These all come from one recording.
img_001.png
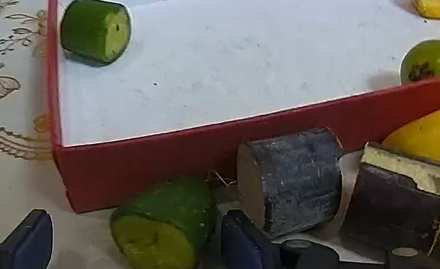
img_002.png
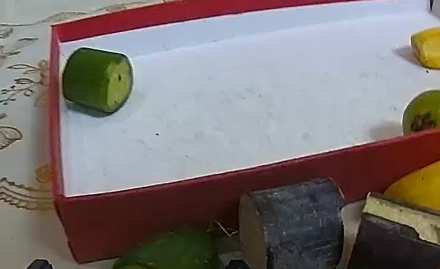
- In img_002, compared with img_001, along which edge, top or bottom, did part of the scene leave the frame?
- bottom
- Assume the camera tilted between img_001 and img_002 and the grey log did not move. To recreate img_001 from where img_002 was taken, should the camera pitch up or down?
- down
